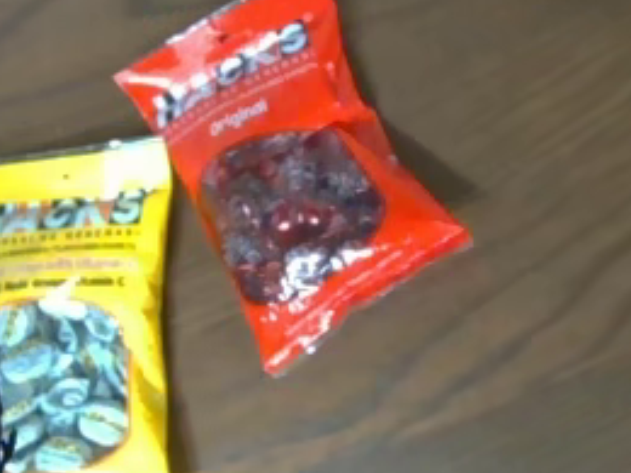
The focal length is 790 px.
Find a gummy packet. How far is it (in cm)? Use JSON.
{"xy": [323, 224], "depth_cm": 35.3}
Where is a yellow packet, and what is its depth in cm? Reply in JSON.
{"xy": [66, 212], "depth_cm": 38.2}
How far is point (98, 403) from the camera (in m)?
0.35
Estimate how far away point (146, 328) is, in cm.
36.2
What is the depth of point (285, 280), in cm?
35.2
